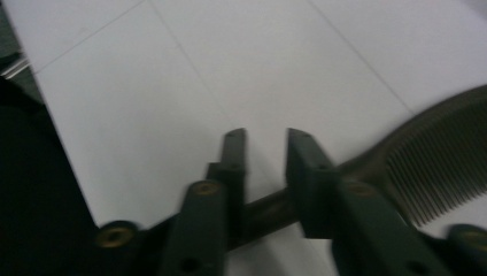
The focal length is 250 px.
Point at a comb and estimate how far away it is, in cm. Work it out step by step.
Position in the image: (425, 166)
Endpoints: (409, 121), (455, 208)
Apparent size = √((455 - 409)² + (208 - 121)²) = 98 px
Physical size ≈ 5.1 cm
Depth = focal length · physical size / apparent size = 250 · 5.1 / 98 = 13.0 cm
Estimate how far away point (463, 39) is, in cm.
15.0
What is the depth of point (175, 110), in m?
0.17
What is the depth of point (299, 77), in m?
0.16
